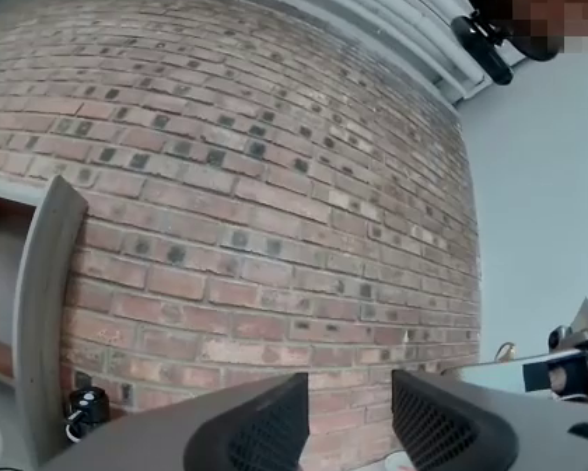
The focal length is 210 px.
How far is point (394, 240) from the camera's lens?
0.608 metres

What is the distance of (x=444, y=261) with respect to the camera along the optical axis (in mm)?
669

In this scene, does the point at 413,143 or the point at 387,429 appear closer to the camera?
the point at 387,429

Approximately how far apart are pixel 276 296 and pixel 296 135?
440 millimetres

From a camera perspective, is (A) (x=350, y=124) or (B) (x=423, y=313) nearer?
(B) (x=423, y=313)

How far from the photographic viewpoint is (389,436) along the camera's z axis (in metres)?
0.408

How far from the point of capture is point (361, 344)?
47.8 cm

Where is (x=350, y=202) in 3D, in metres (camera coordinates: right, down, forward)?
(0.157, -0.097, 0.591)

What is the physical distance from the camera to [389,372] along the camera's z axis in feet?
1.556

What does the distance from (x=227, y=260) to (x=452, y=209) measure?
0.922 meters

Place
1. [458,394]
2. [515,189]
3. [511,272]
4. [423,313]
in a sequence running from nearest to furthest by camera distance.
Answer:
[458,394] < [423,313] < [511,272] < [515,189]

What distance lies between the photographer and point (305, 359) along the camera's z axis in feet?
1.409

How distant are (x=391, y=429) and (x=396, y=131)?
109.6 cm

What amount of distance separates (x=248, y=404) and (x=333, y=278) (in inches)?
18.41

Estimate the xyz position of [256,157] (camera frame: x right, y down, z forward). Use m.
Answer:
(-0.095, -0.193, 0.539)

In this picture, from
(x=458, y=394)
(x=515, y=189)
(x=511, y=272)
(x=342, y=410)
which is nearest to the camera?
(x=458, y=394)

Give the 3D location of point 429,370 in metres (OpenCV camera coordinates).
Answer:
(0.435, 0.449, 0.512)

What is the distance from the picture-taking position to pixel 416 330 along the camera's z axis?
0.542 meters

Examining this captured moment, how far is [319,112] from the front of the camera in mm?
655

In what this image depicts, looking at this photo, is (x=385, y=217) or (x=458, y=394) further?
(x=385, y=217)

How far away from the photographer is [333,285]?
50.4 cm

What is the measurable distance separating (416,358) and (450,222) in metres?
0.592

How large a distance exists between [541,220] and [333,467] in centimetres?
128.6
